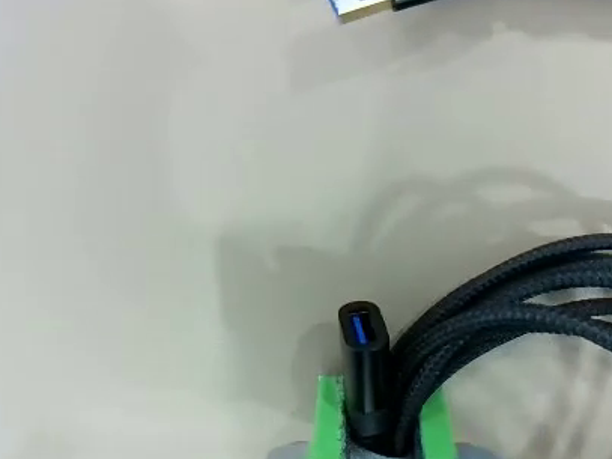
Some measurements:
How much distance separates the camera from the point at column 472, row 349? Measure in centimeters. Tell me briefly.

12.6cm or so.

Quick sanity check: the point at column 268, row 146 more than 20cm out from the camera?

nope

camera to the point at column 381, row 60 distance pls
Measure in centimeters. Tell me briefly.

About 12.9cm.

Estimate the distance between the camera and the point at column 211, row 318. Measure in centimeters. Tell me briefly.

Close to 15.3cm.

